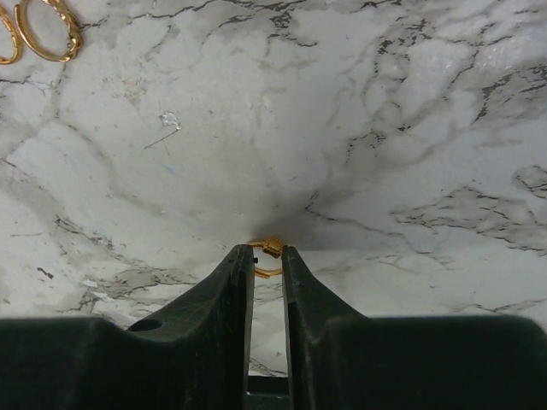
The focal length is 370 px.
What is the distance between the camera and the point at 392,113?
115 millimetres

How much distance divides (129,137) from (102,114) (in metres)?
0.012

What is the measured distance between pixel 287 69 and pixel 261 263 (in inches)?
3.35

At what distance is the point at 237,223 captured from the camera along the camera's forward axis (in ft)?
0.506

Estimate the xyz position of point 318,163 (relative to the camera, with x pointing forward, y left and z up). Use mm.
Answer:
(130, -16, 14)

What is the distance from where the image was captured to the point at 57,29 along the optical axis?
120 millimetres

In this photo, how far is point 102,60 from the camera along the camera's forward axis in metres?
0.123

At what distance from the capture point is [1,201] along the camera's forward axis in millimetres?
175

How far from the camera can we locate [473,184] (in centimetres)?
12.3

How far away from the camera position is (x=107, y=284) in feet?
0.651

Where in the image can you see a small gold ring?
[268,251]

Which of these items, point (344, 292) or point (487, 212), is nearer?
point (487, 212)

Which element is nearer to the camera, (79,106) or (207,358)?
(207,358)

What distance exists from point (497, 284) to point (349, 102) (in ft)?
0.316

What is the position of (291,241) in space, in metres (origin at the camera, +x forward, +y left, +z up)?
(0.154, -0.007, -0.015)

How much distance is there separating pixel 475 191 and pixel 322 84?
6.4cm

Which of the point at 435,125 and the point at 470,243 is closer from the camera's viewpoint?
the point at 435,125

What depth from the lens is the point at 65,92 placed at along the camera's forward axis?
5.26 inches
